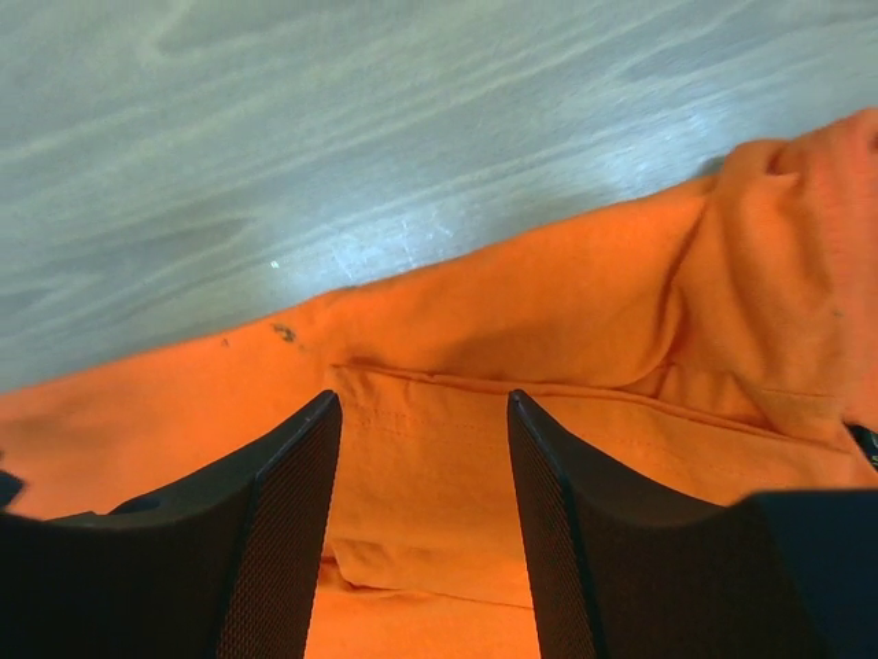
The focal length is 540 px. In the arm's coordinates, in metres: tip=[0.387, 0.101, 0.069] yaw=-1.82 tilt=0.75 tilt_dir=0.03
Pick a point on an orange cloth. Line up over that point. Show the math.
Orange cloth: pixel (690, 326)
Where the gripper would land: (452, 372)
Error right in the image ~ 0.074 m
Error up in the image ~ 0.019 m
Image right, in the arm's axes = (cos(yaw), sin(yaw)) = (cos(-1.82), sin(-1.82)) = (-0.247, -0.969)
Image up, in the arm's axes = (-sin(yaw), cos(yaw)) = (0.969, -0.247)
Move = error right * image right + error up * image up = 0.074 * (-0.247, -0.969) + 0.019 * (0.969, -0.247) = (0.000, -0.076) m
New position = tip + move = (0.387, 0.101) + (0.000, -0.076) = (0.387, 0.025) m
Distance to move = sqrt(0.000**2 + (-0.076)**2) = 0.076 m
Lined up before moving (within 0.02 m)? 0.076 >= 0.02, so no
